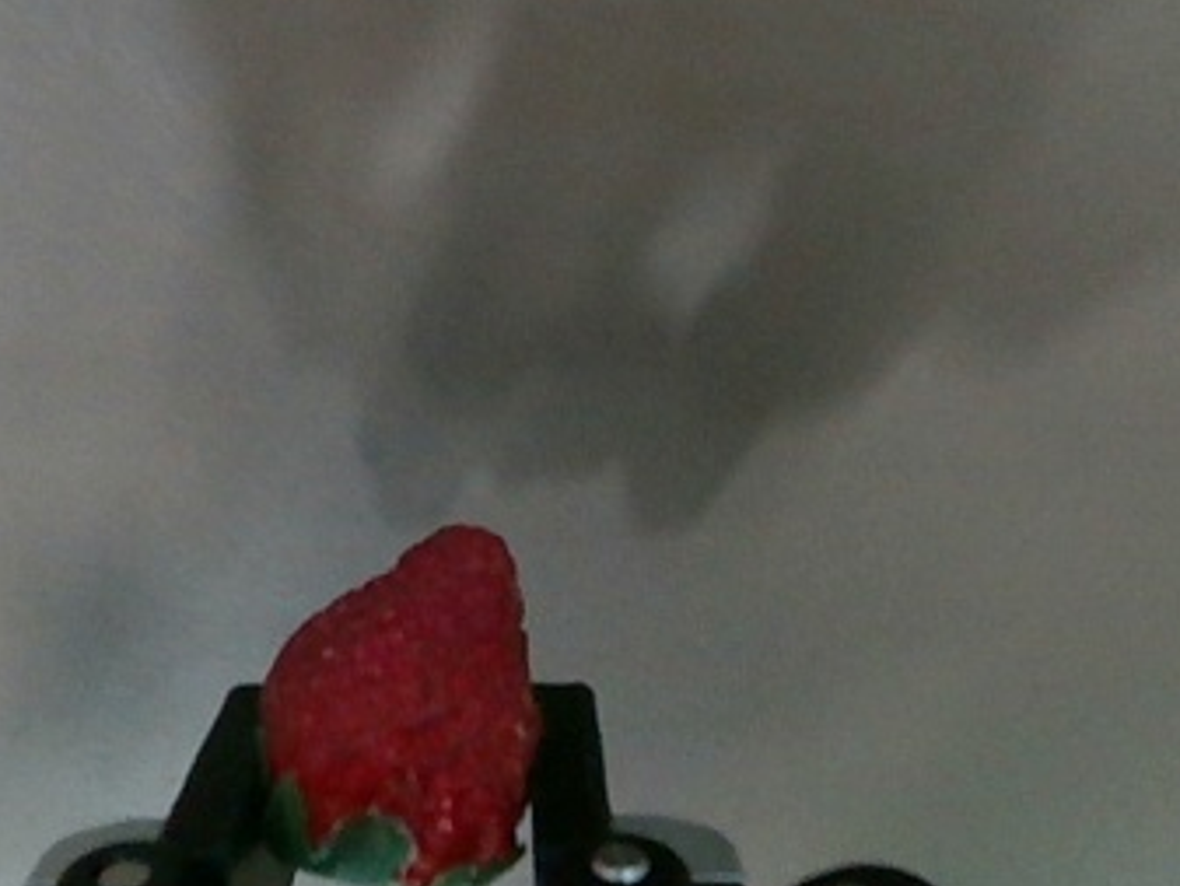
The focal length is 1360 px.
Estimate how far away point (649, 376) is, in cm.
17.3
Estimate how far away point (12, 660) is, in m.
0.202
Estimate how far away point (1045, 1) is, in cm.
14.7
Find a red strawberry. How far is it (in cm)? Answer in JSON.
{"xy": [400, 702], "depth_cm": 13.3}
